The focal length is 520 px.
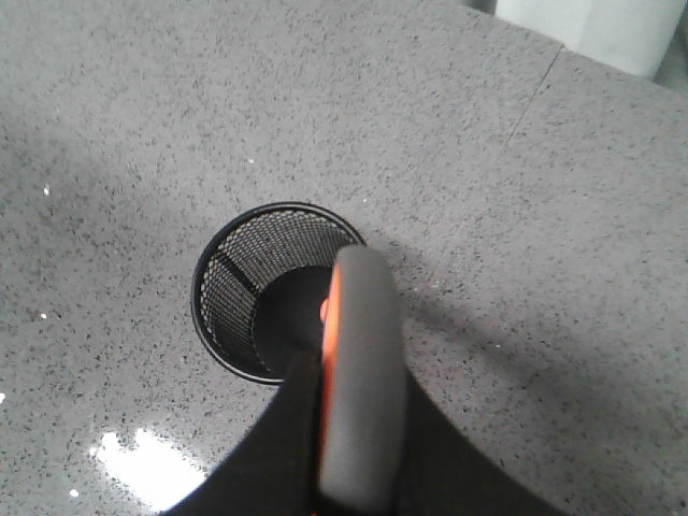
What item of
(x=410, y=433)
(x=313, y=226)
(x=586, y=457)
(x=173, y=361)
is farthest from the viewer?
(x=173, y=361)

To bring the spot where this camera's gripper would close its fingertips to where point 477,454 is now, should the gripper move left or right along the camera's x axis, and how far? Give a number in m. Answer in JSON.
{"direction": "right", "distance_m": 0.017}

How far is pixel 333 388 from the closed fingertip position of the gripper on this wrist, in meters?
0.042

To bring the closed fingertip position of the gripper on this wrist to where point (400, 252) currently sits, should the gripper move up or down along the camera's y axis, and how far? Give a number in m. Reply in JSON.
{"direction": "up", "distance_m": 0.028}

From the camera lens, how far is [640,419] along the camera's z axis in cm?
30.4

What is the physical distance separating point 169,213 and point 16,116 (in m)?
0.156

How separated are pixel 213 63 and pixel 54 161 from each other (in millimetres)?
140

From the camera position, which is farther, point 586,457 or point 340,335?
point 586,457

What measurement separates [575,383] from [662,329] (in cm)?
6.4

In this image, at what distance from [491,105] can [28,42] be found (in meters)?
0.378

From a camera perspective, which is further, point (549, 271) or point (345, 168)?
point (345, 168)

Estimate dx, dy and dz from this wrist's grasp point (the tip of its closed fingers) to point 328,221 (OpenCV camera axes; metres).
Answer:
(-0.010, -0.044, 0.142)

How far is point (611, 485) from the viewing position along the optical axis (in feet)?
0.961

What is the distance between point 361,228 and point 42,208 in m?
0.229

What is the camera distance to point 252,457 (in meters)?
0.074

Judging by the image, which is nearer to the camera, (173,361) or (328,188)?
(173,361)

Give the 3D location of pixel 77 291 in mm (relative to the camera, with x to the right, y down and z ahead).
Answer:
(-180, 30, 355)

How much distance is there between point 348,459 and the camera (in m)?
0.070

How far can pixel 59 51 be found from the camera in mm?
432

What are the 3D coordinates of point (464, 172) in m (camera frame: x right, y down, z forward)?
(0.082, -0.052, 0.370)

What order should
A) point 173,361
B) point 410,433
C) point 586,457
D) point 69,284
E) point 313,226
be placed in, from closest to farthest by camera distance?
1. point 410,433
2. point 313,226
3. point 586,457
4. point 173,361
5. point 69,284

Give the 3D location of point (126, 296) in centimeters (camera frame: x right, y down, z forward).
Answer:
(-14.7, 3.3, 35.2)

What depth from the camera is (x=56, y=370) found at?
1.103 ft

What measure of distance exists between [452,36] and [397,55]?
4.6 centimetres

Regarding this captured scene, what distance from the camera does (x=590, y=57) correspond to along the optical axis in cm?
39.7

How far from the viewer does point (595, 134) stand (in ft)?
1.224

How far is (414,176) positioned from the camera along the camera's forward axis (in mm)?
371
